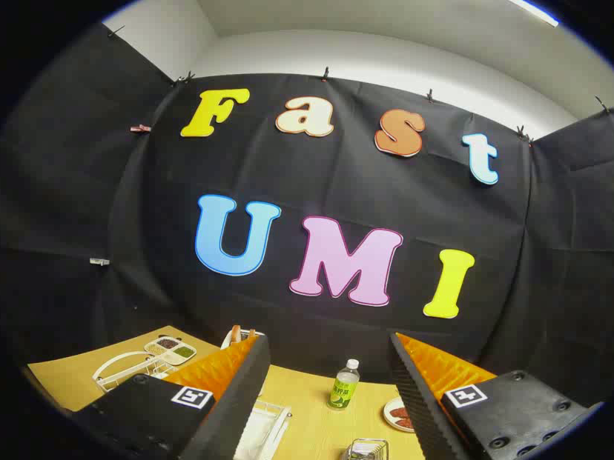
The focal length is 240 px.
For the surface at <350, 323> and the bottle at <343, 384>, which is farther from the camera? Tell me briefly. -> I think the surface at <350, 323>.
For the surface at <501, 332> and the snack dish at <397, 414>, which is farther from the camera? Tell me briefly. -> I think the surface at <501, 332>.
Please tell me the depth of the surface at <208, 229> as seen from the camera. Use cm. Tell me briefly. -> It's 86.7 cm away.
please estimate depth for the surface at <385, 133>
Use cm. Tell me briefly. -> 84.3 cm.
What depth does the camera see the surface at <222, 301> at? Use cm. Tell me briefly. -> Somewhere near 84.1 cm.
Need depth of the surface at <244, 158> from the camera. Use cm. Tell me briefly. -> Somewhere near 88.3 cm.
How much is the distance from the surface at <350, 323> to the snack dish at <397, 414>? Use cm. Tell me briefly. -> Somewhere around 41.2 cm.
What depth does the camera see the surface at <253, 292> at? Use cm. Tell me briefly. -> It's 83.1 cm away.
